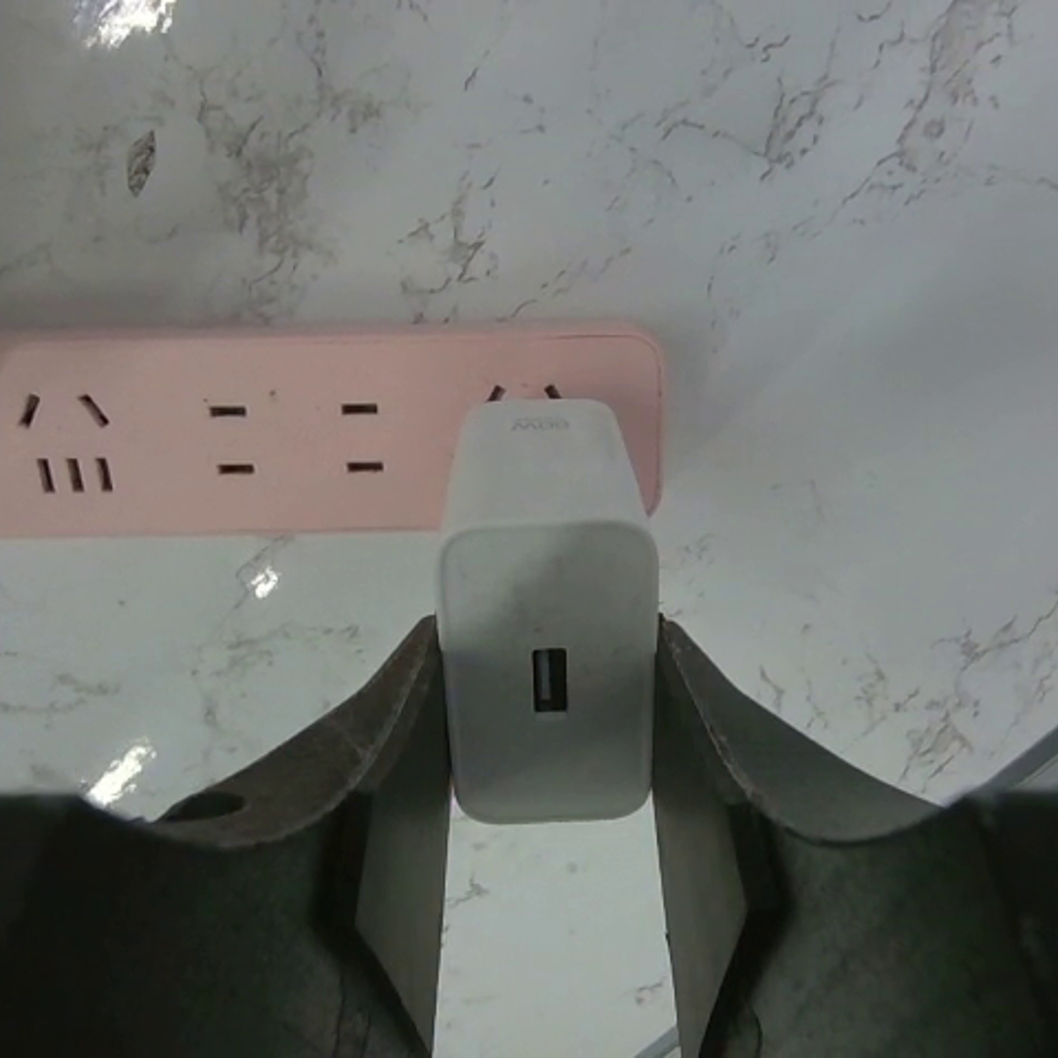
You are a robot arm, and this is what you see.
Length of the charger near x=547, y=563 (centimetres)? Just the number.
7.6
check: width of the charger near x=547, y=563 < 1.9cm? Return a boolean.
False
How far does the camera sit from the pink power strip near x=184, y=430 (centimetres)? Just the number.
18.3
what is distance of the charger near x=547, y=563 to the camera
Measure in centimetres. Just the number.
12.3
